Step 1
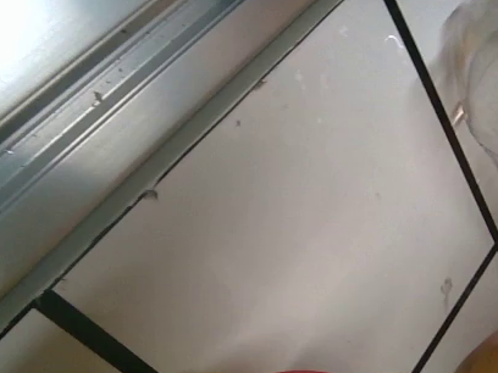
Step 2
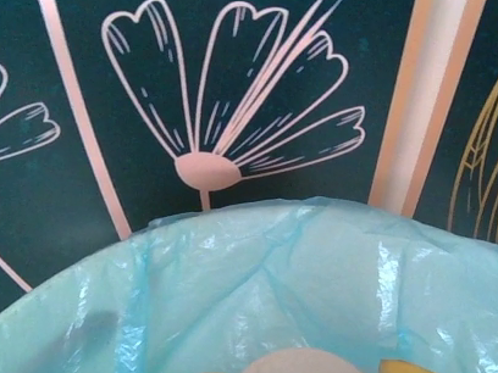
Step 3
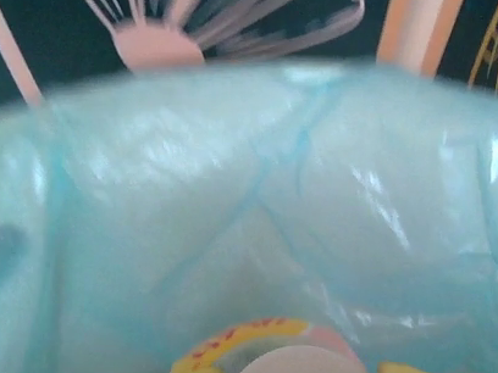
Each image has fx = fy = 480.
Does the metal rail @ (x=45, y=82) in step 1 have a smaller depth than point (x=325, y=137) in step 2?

Yes.

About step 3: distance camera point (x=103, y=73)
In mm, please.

235 millimeters.

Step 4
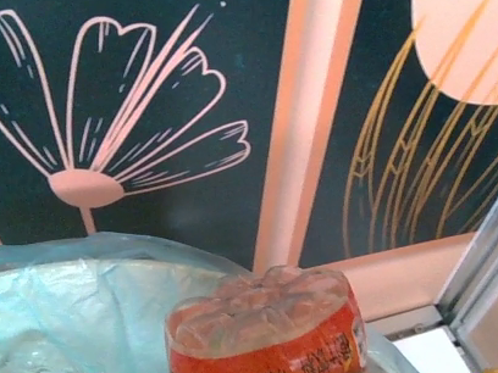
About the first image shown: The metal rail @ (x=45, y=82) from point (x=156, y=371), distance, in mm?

57 millimeters.

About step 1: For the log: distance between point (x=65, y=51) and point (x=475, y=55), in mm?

91 millimeters.

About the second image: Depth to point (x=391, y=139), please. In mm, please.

315 millimeters.

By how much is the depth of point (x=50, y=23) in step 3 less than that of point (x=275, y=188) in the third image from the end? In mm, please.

112 millimeters.

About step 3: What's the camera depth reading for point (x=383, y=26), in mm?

252 millimeters.

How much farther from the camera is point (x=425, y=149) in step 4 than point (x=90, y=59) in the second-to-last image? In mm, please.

142 millimeters.

